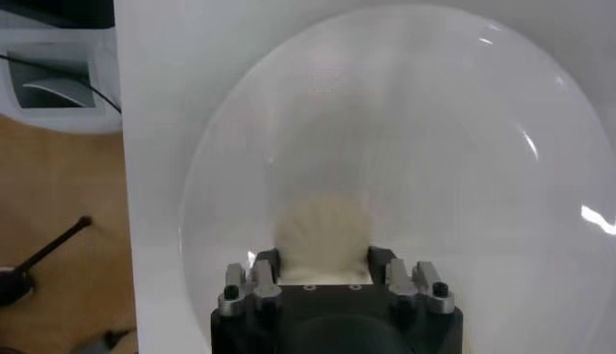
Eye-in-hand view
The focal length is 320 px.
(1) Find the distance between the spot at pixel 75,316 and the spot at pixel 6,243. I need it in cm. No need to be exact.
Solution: 30 centimetres
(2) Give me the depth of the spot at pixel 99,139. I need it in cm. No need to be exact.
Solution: 93 centimetres
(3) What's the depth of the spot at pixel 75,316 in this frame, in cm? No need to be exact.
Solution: 100 centimetres
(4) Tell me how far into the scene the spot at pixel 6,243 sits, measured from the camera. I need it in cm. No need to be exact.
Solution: 96 centimetres
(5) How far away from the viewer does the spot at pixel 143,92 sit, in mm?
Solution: 223 millimetres
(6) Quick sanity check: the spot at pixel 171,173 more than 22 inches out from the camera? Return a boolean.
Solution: False
